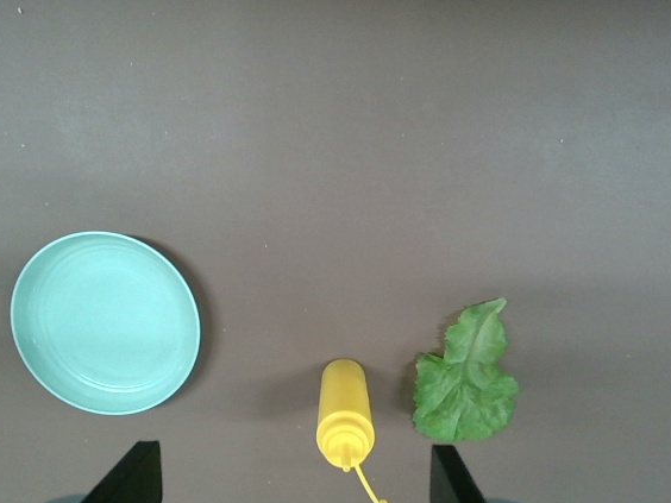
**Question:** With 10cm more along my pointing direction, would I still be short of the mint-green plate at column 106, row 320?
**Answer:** yes

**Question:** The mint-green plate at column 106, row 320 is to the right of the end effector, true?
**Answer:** no

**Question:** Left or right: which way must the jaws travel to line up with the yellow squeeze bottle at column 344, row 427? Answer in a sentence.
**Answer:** Relative to the end effector, the yellow squeeze bottle at column 344, row 427 falls on the right.

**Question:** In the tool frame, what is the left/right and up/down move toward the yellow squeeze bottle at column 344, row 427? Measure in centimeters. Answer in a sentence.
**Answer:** The alignment correction needed for the yellow squeeze bottle at column 344, row 427 in the end effector's frame is 2.4cm right and 7.4cm down.

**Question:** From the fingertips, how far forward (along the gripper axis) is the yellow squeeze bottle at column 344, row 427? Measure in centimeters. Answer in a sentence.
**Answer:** The along-axis distance from the fingertips to the yellow squeeze bottle at column 344, row 427 works out to 19.3cm.

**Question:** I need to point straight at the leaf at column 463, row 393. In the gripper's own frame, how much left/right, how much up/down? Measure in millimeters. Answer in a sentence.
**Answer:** The alignment correction needed for the leaf at column 463, row 393 in the tool frame is 159mm right and 94mm down.

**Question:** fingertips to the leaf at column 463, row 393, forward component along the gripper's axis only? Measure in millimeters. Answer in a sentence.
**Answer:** Only counting the approach direction, the leaf at column 463, row 393 is forward of the fingertip plane by 325mm.

